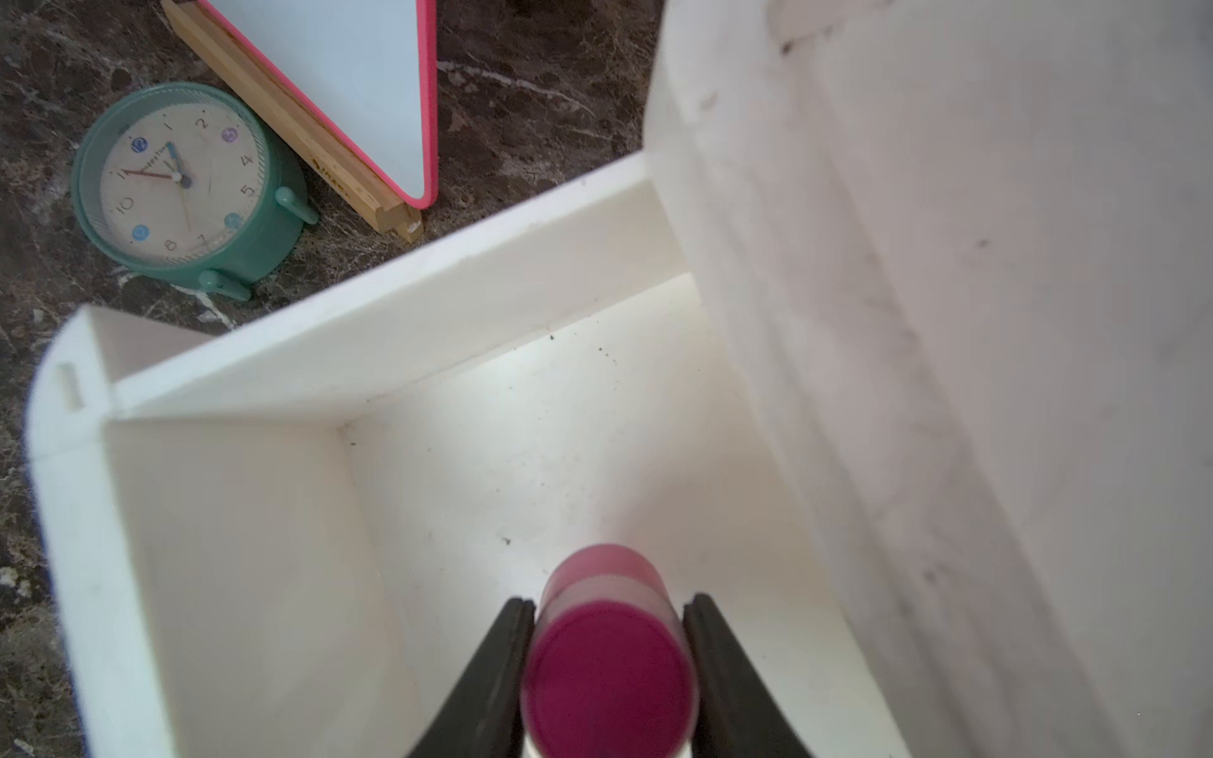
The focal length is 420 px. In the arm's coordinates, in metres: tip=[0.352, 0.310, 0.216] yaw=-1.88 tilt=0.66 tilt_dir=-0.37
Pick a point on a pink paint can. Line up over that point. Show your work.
Pink paint can: pixel (610, 676)
Where the gripper would land: (604, 622)
Error right in the picture ≈ -0.001 m
Error up in the picture ≈ -0.001 m
Picture right, in the arm's axes = (cos(yaw), sin(yaw)) = (cos(-1.88), sin(-1.88)) = (-0.304, -0.953)
Picture up, in the arm's axes = (-sin(yaw), cos(yaw)) = (0.953, -0.304)
Move = error right * picture right + error up * picture up = -0.001 * (-0.304, -0.953) + (-0.001) * (0.953, -0.304) = (-0.001, 0.001) m
Goal = tip + move = (0.352, 0.310) + (-0.001, 0.001) = (0.351, 0.311) m
Length of the move = sqrt((-0.001)^2 + 0.001^2) = 0.001 m
Lined up before moving (within 0.02 m)? 0.001 < 0.02, so yes
